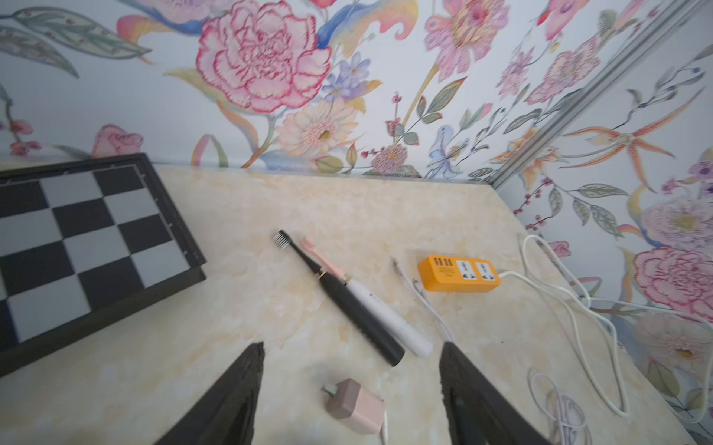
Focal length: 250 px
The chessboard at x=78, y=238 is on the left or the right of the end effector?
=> left
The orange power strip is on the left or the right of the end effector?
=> right
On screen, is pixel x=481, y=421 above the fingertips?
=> no
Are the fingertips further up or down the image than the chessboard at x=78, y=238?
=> down
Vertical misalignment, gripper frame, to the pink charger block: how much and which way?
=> down: 0.163m
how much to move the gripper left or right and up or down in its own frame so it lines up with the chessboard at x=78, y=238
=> left: 0.242m and down: 0.027m
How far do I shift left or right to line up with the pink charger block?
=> right: 0.002m
